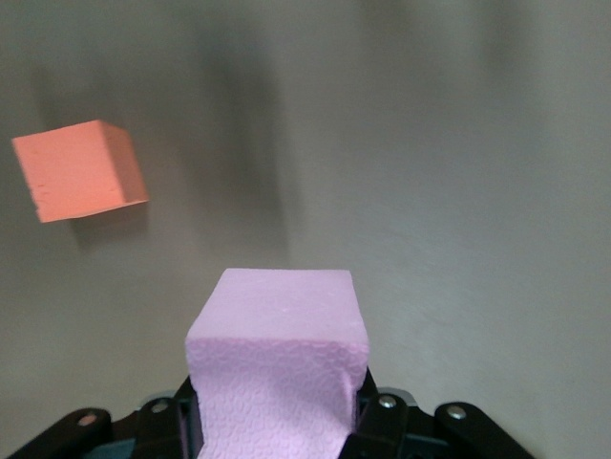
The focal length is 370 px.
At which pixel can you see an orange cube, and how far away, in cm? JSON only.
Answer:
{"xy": [82, 171], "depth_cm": 26.4}

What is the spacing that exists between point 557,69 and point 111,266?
1.366 ft

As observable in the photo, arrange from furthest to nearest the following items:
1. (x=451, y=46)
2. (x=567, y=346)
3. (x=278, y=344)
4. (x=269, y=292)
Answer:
(x=567, y=346) > (x=451, y=46) > (x=269, y=292) > (x=278, y=344)

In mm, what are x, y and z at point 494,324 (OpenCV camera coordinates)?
(166, 83, 327)

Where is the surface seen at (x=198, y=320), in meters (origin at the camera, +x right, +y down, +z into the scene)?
(-0.038, 0.031, 0.128)

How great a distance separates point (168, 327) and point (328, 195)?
19.0cm

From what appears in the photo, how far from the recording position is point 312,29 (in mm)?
302

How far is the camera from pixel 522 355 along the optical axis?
33.0 cm

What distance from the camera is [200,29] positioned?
0.305 m

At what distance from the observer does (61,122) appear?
1.044 feet

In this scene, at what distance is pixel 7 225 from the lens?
331mm

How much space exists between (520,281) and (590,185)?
9.9 cm

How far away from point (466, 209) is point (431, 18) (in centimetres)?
15.9

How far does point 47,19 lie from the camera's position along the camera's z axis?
1.015 ft

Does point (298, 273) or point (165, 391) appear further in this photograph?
point (165, 391)

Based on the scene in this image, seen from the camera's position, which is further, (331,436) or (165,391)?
(165,391)

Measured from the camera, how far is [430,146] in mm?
310

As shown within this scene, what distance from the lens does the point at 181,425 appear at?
106mm
